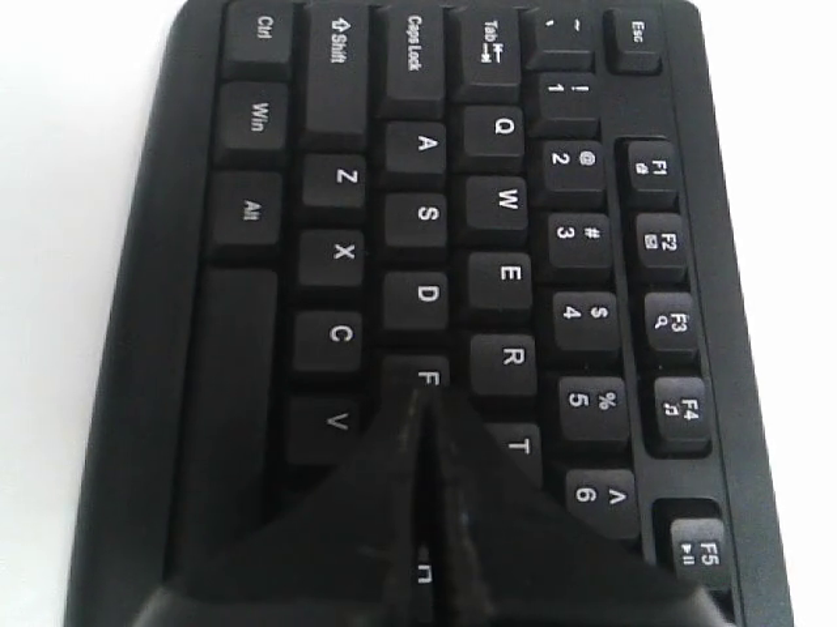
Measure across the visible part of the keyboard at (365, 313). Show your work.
Physical size ≈ 14.4 cm
Edge pixels: (111, 313), (743, 313)
Size in pixels = 743 − 111 = 632 px
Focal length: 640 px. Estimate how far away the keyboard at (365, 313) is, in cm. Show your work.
Depth = focal length × physical size / size in pixels = 640 × 14.4 / 632 = 14.6 cm
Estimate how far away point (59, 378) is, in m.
0.153
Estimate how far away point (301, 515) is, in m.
0.072
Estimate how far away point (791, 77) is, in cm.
18.8
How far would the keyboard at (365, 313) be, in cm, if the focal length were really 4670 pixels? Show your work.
Depth = focal length × physical size / size in pixels = 4670 × 14.4 / 632 = 106.4 cm
